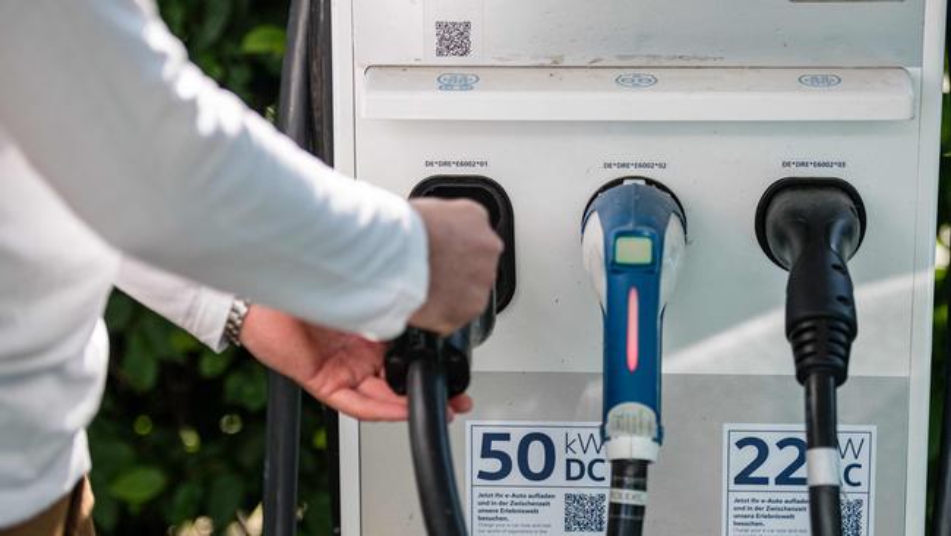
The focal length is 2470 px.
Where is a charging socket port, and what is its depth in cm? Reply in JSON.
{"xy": [496, 218], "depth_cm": 202.7}
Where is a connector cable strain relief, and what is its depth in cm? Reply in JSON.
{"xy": [821, 347], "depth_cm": 187.5}
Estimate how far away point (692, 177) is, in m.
2.02
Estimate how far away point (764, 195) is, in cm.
201.3
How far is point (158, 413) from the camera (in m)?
2.67
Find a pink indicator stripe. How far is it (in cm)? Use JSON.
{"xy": [632, 330], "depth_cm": 191.5}
